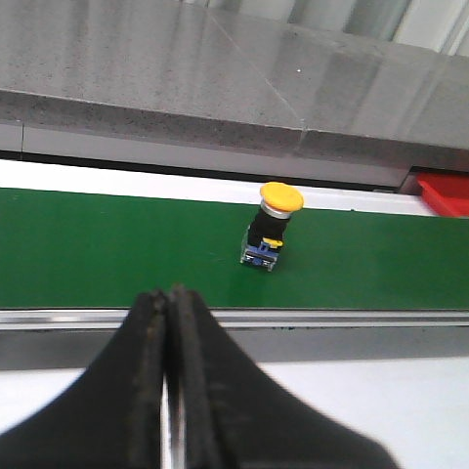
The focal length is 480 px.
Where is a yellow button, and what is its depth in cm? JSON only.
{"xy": [278, 195], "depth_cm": 39.8}
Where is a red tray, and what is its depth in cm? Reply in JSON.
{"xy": [448, 194], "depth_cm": 78.0}
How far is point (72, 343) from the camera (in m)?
0.414
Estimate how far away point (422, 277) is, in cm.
47.1
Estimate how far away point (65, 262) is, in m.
0.391
